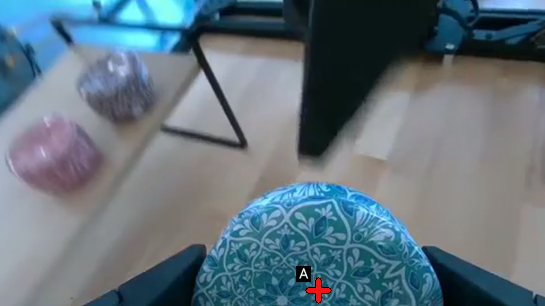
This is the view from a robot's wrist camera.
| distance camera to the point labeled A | 8 cm. |
